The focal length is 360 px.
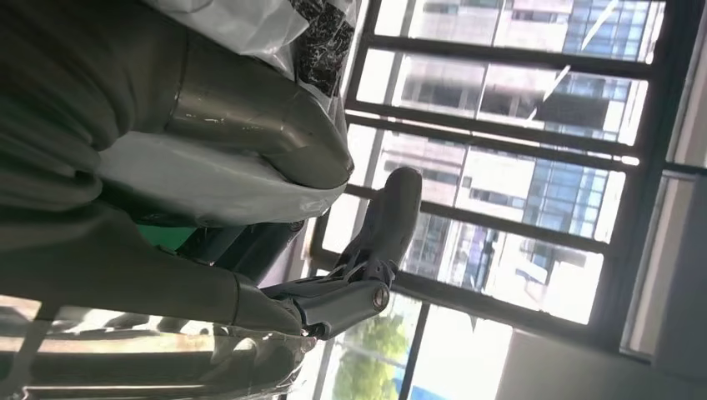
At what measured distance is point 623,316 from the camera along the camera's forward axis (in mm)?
2373

